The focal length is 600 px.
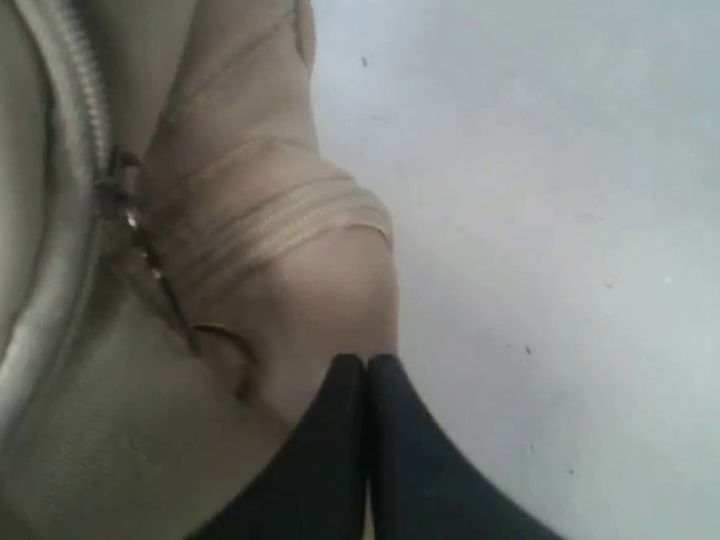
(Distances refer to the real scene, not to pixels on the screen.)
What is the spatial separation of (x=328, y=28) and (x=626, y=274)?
220 mm

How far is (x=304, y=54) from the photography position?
155 millimetres

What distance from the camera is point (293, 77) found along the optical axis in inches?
5.71

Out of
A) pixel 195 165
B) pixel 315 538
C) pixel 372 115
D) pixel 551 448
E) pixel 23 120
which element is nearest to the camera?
pixel 315 538

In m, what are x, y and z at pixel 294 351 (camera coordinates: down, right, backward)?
(0.019, -0.015, -0.139)

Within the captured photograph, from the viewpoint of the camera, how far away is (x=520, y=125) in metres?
0.338

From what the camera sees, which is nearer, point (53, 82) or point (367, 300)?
point (53, 82)

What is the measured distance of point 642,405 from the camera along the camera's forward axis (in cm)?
25.6

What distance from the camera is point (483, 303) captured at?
272mm

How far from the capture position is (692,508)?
0.236m

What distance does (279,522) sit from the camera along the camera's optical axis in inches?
2.64

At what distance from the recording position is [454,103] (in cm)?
34.1

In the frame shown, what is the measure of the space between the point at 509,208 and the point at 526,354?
0.260 ft

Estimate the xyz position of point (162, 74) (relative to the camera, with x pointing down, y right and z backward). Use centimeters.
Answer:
(-3.8, -3.8, -11.6)

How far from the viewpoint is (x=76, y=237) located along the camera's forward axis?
0.102m

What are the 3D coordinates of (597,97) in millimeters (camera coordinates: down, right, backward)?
(-103, 142, -359)

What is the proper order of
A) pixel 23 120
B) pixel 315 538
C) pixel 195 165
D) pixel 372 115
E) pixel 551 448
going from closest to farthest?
pixel 315 538 → pixel 23 120 → pixel 195 165 → pixel 551 448 → pixel 372 115

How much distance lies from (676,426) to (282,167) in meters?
0.206

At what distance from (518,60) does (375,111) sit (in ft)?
0.347

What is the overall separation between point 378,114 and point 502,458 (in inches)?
7.35

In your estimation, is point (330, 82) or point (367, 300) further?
point (330, 82)

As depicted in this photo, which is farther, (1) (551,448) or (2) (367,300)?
(1) (551,448)

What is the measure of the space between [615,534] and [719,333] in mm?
111
